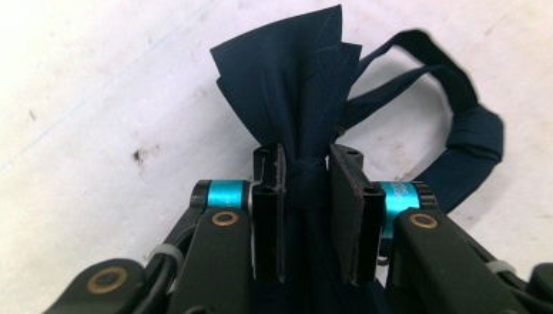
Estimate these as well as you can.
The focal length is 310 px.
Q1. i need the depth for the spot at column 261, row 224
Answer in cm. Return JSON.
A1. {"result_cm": 7.5}

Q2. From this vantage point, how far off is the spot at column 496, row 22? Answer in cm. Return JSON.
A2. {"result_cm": 14.6}

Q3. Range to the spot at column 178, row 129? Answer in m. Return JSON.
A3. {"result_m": 0.141}

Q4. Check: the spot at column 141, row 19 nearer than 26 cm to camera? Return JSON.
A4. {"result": true}

